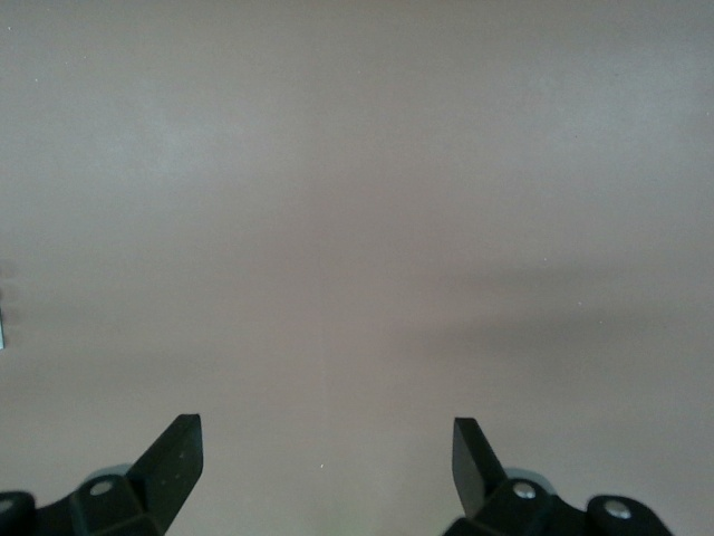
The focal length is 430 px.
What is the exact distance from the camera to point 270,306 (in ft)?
1.88

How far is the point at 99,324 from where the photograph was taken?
0.58 metres

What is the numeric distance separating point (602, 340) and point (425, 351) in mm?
243

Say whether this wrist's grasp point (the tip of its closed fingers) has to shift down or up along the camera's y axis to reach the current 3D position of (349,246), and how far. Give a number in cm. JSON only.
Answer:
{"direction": "up", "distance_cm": 9.0}

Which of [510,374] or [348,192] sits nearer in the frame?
[348,192]

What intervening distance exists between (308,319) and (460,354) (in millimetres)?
211

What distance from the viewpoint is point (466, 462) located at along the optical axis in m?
0.13

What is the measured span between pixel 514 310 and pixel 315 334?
270mm

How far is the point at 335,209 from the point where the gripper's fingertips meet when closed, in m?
0.41

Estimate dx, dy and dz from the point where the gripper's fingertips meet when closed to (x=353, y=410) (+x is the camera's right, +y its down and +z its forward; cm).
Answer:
(0.1, 13.6, 43.8)

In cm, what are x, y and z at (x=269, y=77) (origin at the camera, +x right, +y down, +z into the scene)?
(-11.0, -23.3, 52.1)

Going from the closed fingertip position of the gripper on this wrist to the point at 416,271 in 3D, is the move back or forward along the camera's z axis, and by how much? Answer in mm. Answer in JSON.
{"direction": "forward", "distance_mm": 403}

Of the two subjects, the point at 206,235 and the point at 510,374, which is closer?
the point at 206,235

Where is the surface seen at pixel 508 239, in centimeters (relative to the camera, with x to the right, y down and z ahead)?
(19.3, -3.9, 56.1)

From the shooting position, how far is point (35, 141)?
1.746ft

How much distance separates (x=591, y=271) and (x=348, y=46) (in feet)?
1.39

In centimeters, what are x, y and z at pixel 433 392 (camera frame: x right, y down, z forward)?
(10.2, 17.0, 59.8)

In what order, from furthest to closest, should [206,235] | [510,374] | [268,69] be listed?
[510,374], [206,235], [268,69]

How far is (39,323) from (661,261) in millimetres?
834

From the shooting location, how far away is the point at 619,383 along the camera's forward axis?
23.51 inches

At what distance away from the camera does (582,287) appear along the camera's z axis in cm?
57.3

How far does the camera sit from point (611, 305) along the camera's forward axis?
1.894ft

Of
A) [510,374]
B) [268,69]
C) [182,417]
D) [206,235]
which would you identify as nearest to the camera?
[182,417]

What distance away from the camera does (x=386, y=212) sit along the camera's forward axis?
21.77 inches

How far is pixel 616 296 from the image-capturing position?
0.57 meters

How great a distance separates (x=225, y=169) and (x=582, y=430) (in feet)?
1.99

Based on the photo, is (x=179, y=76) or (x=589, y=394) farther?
(x=589, y=394)
